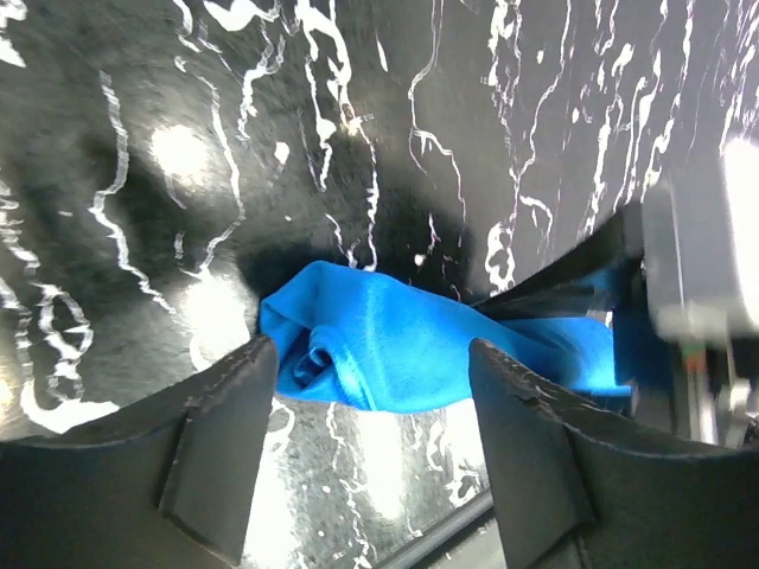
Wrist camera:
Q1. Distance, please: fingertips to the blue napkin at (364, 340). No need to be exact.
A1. Roughly 1 inch

